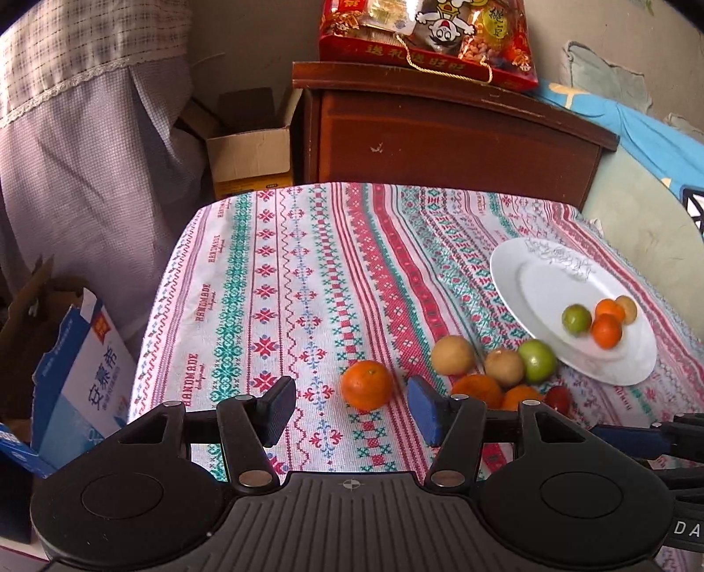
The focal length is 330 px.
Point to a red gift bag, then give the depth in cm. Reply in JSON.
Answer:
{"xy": [427, 34], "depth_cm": 39.4}

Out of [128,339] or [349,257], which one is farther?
[128,339]

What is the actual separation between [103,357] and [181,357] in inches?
10.85

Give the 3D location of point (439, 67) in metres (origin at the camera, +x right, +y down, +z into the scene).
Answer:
(0.151, -0.418, 0.453)

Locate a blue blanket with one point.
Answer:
(637, 128)

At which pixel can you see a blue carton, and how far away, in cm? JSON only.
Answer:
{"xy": [79, 378], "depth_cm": 28.9}

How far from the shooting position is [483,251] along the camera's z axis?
321 mm

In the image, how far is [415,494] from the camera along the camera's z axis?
0.184 ft

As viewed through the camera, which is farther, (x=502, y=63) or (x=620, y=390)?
(x=502, y=63)

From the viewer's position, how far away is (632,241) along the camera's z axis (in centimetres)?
36.8

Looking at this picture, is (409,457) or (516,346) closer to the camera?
(409,457)

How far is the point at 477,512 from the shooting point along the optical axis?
0.163ft

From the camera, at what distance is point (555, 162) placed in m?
0.38

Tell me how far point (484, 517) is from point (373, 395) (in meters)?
0.13

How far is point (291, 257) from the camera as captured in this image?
0.29 metres

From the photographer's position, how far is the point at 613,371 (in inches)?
8.02

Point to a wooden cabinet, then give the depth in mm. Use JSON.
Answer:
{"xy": [440, 131], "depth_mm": 338}

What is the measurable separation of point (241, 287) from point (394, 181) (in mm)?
226

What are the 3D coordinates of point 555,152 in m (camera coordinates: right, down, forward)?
(0.291, -0.220, 0.370)

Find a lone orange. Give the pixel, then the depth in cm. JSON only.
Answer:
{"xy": [366, 385], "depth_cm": 17.8}

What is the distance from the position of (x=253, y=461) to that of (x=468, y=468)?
0.161ft

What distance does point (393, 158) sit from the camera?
355 millimetres
